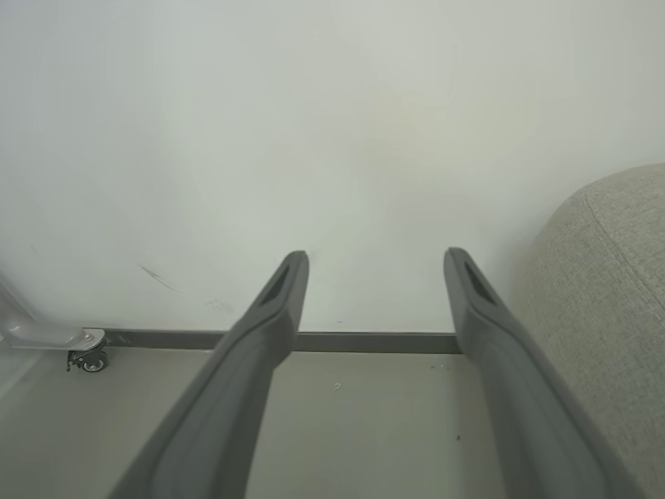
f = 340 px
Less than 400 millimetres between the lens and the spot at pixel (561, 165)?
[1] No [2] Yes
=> [2] Yes
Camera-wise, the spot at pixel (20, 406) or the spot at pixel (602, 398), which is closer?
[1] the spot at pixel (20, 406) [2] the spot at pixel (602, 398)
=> [2] the spot at pixel (602, 398)
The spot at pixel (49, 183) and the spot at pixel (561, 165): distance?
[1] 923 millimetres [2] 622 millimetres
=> [2] 622 millimetres
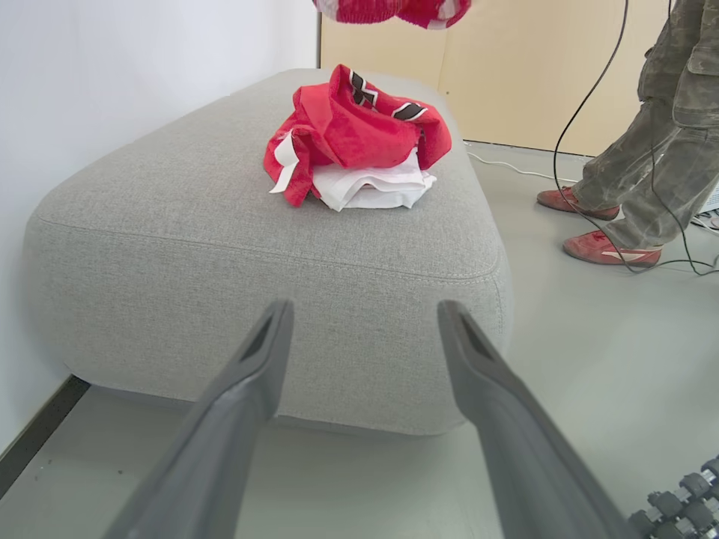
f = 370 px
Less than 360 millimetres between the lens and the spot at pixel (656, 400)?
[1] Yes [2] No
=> [2] No
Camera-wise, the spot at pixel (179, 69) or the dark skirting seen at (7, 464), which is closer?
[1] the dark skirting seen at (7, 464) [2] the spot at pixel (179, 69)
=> [1] the dark skirting seen at (7, 464)
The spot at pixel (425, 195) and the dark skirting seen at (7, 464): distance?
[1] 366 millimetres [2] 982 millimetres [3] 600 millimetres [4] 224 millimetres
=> [3] 600 millimetres
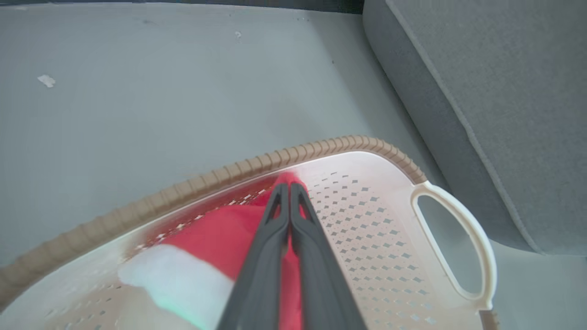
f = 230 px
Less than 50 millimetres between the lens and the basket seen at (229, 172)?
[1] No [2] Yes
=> [1] No
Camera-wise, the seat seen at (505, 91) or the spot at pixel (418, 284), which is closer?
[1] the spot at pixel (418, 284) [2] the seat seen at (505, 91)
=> [1] the spot at pixel (418, 284)
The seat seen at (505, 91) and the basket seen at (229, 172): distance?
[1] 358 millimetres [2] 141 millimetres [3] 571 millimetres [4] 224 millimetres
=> [1] 358 millimetres
